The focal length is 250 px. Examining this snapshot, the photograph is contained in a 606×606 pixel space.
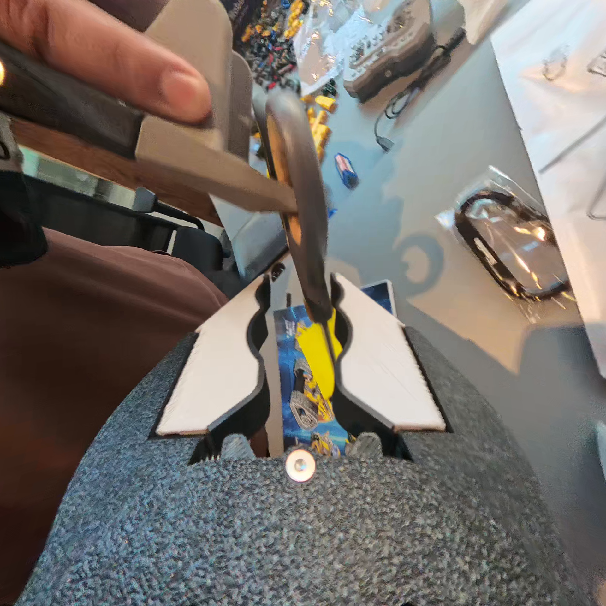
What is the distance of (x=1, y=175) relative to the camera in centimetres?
12.9

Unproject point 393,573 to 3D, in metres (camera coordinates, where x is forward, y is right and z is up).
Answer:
(0.039, 0.014, -0.041)

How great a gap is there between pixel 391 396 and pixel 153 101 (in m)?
0.120

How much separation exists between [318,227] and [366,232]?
0.470ft

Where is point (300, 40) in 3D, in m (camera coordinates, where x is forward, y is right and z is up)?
(0.402, -0.004, 0.415)

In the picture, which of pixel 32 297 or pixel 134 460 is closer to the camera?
pixel 134 460

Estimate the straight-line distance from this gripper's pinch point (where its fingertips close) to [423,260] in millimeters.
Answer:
98

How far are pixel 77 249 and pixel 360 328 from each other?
0.984 ft

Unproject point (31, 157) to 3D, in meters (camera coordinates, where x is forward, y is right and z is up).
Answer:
(2.445, -2.609, 1.404)

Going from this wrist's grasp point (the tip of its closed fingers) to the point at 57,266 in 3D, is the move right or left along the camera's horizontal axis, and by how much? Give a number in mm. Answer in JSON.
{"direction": "left", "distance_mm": 224}

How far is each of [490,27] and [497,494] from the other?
0.400m

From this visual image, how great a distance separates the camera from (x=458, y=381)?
75 millimetres

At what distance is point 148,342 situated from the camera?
0.852 ft

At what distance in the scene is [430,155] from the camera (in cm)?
19.5

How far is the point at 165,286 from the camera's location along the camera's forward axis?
0.989 ft

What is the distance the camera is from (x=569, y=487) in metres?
0.128

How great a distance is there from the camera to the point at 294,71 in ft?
1.452

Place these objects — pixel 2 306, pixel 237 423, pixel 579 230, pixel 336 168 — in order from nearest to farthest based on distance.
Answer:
pixel 237 423
pixel 579 230
pixel 2 306
pixel 336 168

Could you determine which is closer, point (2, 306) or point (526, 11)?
point (526, 11)

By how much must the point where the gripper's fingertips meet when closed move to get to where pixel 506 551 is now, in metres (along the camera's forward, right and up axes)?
(-0.112, 0.033, -0.054)

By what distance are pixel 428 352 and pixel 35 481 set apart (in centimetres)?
28.4

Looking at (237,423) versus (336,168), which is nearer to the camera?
(237,423)

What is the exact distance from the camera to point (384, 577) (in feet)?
0.127

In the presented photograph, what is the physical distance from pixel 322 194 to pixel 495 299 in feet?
0.456

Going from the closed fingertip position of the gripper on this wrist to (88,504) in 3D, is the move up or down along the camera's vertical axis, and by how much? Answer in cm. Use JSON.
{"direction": "down", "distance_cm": 5.3}

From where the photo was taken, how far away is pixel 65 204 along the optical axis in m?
1.020

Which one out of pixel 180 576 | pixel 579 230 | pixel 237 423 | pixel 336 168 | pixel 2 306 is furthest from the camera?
pixel 336 168
